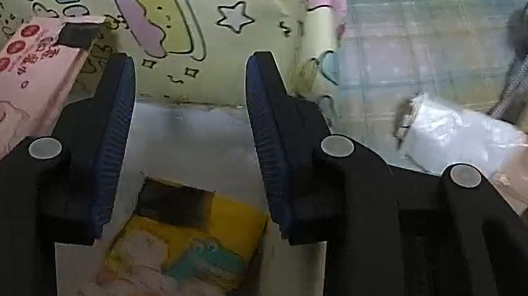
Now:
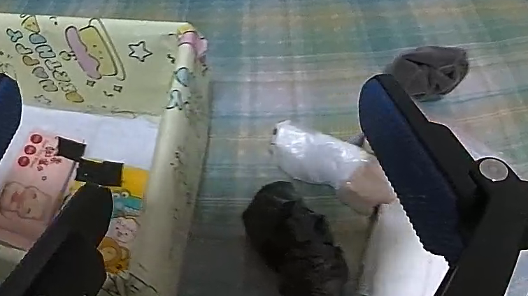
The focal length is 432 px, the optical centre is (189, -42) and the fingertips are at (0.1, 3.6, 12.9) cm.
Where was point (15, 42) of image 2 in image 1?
[32, 1]
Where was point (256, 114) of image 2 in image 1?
[368, 82]
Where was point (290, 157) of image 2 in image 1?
[430, 144]
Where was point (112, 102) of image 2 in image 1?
[182, 92]
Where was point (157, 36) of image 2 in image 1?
out of view
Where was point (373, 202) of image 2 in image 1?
out of view
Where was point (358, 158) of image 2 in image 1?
[515, 142]
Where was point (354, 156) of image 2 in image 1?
[510, 139]
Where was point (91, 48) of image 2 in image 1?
[153, 11]
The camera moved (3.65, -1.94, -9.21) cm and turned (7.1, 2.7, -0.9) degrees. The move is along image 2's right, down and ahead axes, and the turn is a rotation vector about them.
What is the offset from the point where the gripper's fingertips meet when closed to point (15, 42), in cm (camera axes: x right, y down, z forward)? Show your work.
Same point in image 1: (32, 1)
Lens distortion: too large to triangulate
Depth ≈ 26.6 cm
Right of the camera ≈ -11.5 cm
Down from the camera ≈ 5.6 cm
Offset = (right, down, depth) − fingertips = (-11.5, 5.6, 26.6) − (0.1, 3.6, 12.9) = (-11.6, 2.0, 13.7) cm
If I closed now, would that point be between the fingertips? no
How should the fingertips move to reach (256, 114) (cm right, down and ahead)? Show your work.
Same point in image 1: (368, 82)
Lens distortion: too large to triangulate
Depth ≈ 29.7 cm
Right of the camera ≈ 4.9 cm
Down from the camera ≈ 11.4 cm
Offset = (right, down, depth) − fingertips = (4.9, 11.4, 29.7) − (0.1, 3.6, 12.9) = (4.8, 7.8, 16.8) cm
If I closed now, would that point be between the fingertips? no
